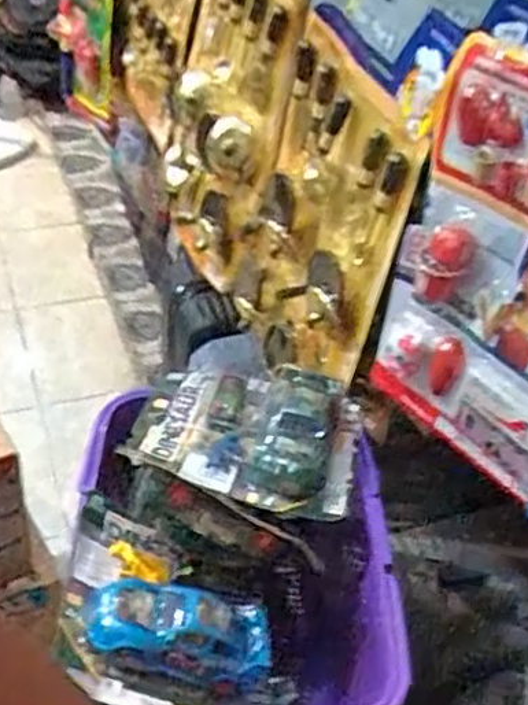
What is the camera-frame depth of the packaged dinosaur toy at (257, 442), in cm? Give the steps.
Edge pixels: (140, 411), (353, 476)
Physical span across the line of sight ≈ 22.7 cm
Span in the image = √((353 - 140)² + (476 - 411)²) = 223 px
Focal length ≈ 800 px
Distance = focal length · physical span / span in the image = 800 · 22.7 / 223 = 81.4 cm
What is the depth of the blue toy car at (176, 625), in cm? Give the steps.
Edge pixels: (80, 612), (271, 650)
Physical span across the line of sight ≈ 16.7 cm
Span in the image = √((271 - 80)² + (650 - 612)²) = 195 px
Distance = focal length · physical span / span in the image = 800 · 16.7 / 195 = 68.5 cm
